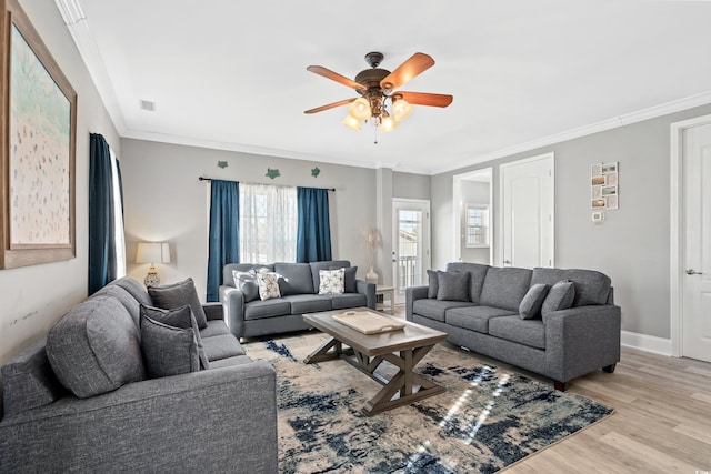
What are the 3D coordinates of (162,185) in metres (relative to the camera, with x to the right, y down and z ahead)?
(-2.57, -0.68, 4.65)

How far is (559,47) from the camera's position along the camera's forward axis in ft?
8.25

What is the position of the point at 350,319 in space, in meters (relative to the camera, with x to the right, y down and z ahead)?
(-0.05, 0.76, 3.23)

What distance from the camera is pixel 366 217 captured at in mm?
6297

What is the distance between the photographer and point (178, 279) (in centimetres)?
473

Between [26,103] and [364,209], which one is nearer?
[26,103]

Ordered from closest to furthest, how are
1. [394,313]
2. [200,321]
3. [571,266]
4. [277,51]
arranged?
1. [277,51]
2. [200,321]
3. [571,266]
4. [394,313]

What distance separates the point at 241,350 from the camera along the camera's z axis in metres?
2.51

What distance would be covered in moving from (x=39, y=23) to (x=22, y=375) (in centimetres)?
166

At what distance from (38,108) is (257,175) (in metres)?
3.68

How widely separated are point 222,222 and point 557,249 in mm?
4646

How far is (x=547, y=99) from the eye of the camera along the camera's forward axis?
3.45 m

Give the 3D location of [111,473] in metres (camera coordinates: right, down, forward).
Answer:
(-0.91, 0.89, 1.30)

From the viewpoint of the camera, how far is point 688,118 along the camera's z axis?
3.55 m

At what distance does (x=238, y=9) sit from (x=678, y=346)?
5.01 m

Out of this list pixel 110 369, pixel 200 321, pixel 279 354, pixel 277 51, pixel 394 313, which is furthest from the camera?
pixel 394 313

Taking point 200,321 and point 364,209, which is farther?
point 364,209

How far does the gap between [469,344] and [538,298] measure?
2.76 ft

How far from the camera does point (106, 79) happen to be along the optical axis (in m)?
2.93

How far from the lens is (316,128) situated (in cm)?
431

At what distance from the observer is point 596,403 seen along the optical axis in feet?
8.48

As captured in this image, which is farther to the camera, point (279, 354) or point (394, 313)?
point (394, 313)

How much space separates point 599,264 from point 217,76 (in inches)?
184
